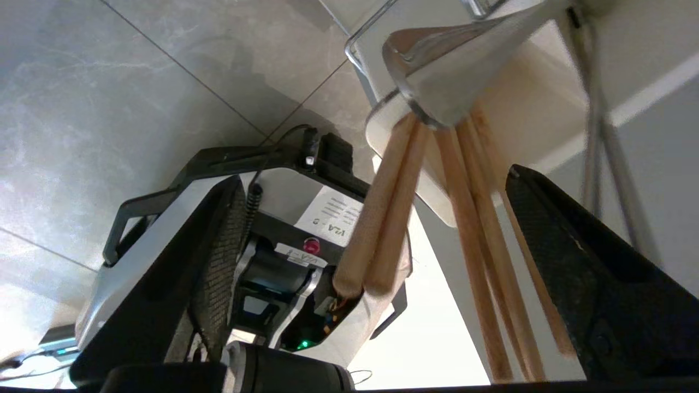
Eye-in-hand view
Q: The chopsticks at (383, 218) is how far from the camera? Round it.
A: around 11 centimeters
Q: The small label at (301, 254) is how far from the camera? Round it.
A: around 64 centimeters
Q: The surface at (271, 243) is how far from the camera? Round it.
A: around 66 centimeters
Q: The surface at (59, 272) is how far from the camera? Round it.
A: around 96 centimeters
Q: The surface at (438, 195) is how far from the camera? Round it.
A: around 18 centimeters
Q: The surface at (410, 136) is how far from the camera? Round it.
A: around 14 centimeters
